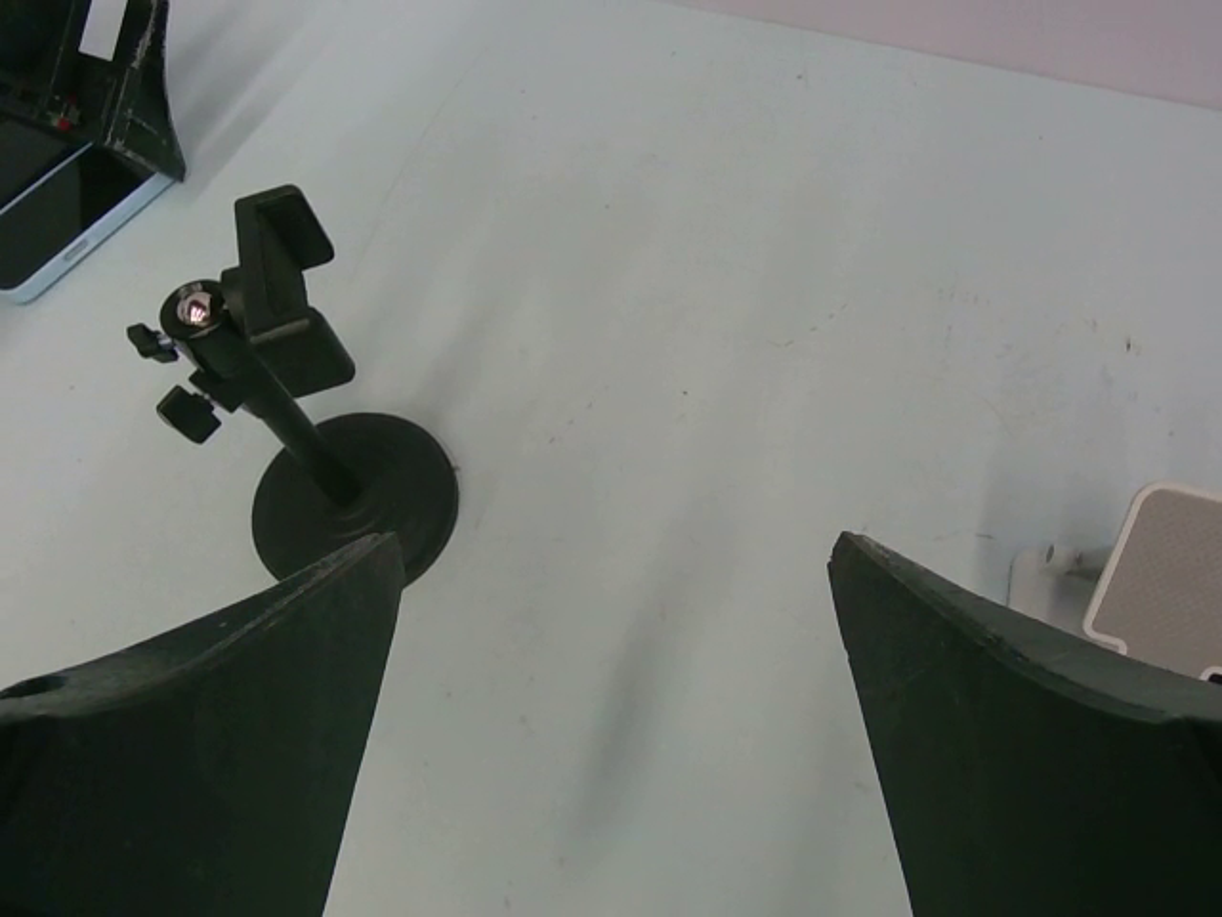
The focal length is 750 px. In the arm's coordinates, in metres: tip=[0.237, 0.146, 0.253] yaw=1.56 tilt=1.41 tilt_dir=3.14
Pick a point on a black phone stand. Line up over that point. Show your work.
Black phone stand: at (354, 476)
Where the gripper would land: (649, 747)
Offset right in the picture ≈ -0.155 m
Offset up in the picture ≈ 0.135 m
Picture right, in the arm's axes = (cos(yaw), sin(yaw)) = (cos(1.56), sin(1.56)) = (0.011, 1.000)
Picture up, in the arm's axes = (-sin(yaw), cos(yaw)) = (-1.000, 0.011)
Move = offset right * picture right + offset up * picture up = -0.155 * (0.011, 1.000) + 0.135 * (-1.000, 0.011) = (-0.137, -0.154) m
Goal = tip + move = (0.237, 0.146) + (-0.137, -0.154) = (0.100, -0.008) m
Length of the move = sqrt((-0.137)^2 + (-0.154)^2) = 0.206 m
Lined up before the move (within 0.02 m)? 0.206 >= 0.02, so no
